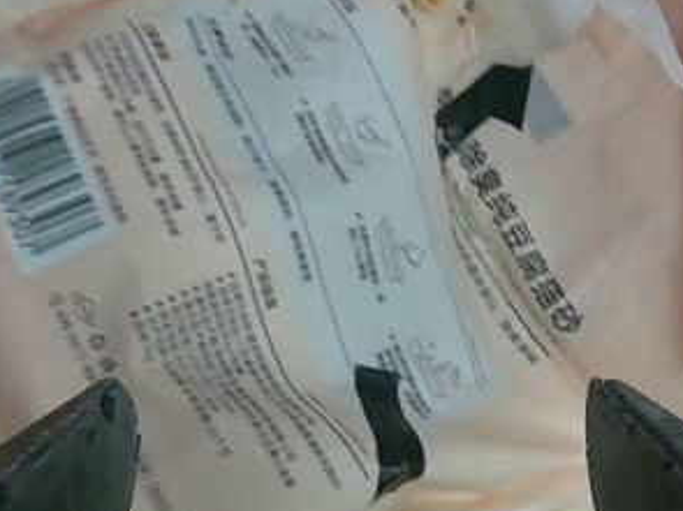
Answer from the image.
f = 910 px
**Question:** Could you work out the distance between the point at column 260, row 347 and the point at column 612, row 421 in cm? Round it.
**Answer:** 19

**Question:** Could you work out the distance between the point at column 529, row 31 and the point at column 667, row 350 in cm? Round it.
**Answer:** 20

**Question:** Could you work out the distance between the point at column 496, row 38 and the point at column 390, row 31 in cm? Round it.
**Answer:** 13

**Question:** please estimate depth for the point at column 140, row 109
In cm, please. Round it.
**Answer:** 30

